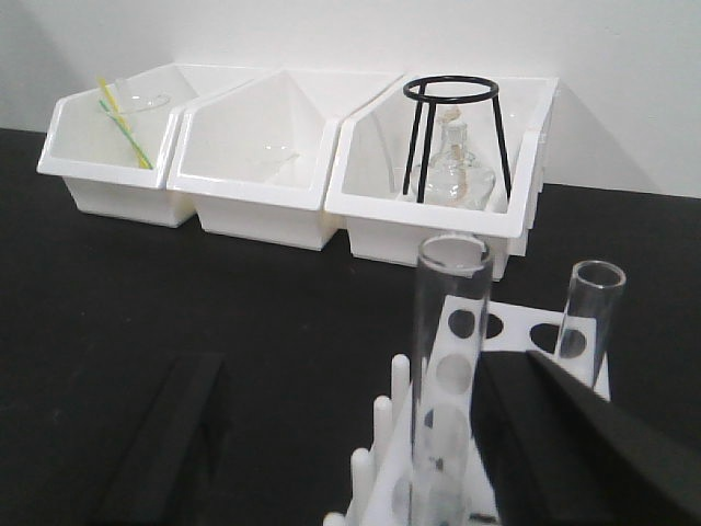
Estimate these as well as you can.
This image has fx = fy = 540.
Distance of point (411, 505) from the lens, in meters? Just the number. 0.162
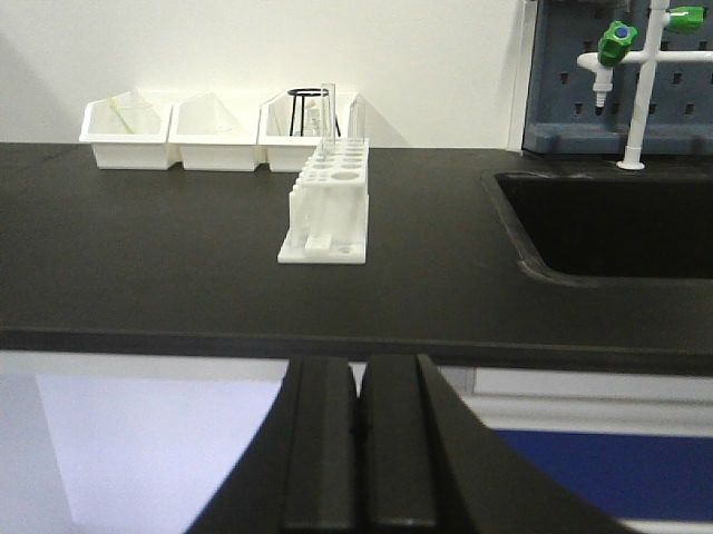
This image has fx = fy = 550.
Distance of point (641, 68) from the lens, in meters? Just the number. 0.927
